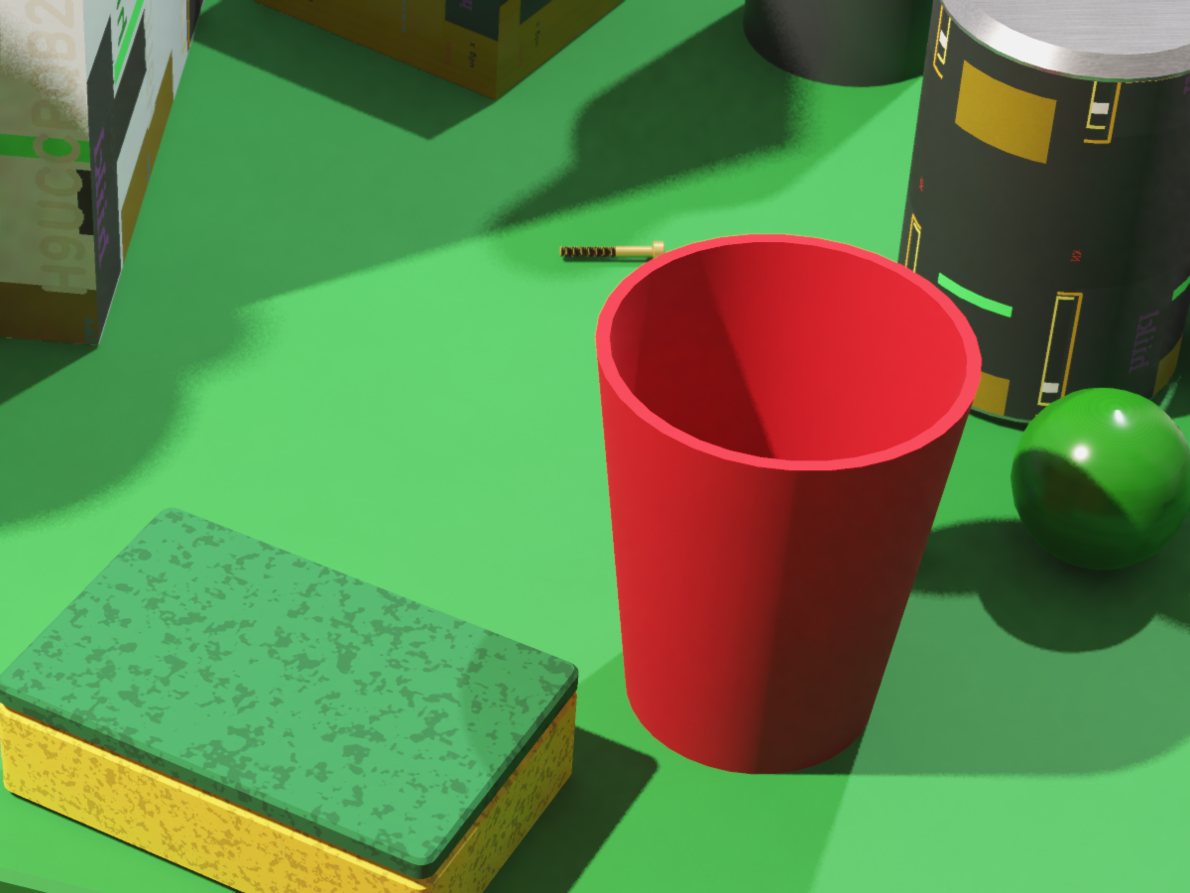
From the camera, pixel x=143, y=20 is more distant than the sponge at pixel x=285, y=721 by 170 mm.
From the camera, the bolt at pixel x=615, y=251 is more distant than pixel x=1112, y=713 by 121 mm.
From the camera, pixel x=107, y=165 is more distant than the cup at pixel x=762, y=544 by 148 mm.
The distance between the camera and pixel x=1164, y=28 comes out to 788 mm.
From the bolt at pixel x=615, y=251 to the sponge at pixel x=285, y=721 it is 225 mm.
As the crow flies, the ball at pixel x=1102, y=478 to pixel x=45, y=222 is 263 mm.
Comparing the ball at pixel x=1102, y=478 with pixel x=530, y=22, the nearer to the camera is the ball at pixel x=1102, y=478.
Seen from the camera, pixel x=901, y=238 lies at a depth of 852 mm.
